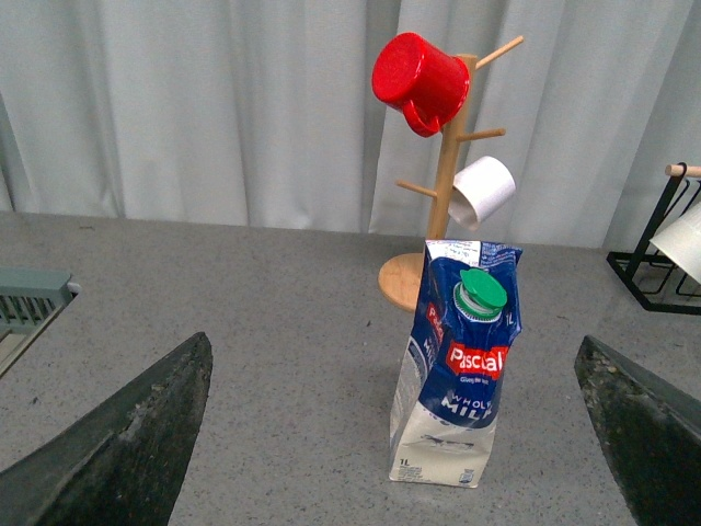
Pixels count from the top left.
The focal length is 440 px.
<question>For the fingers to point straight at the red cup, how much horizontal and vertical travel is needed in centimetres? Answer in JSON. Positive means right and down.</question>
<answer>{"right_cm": 5.3, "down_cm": -1.8}</answer>
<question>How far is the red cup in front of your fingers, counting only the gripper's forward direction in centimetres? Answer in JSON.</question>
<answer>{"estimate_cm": 34.4}</answer>
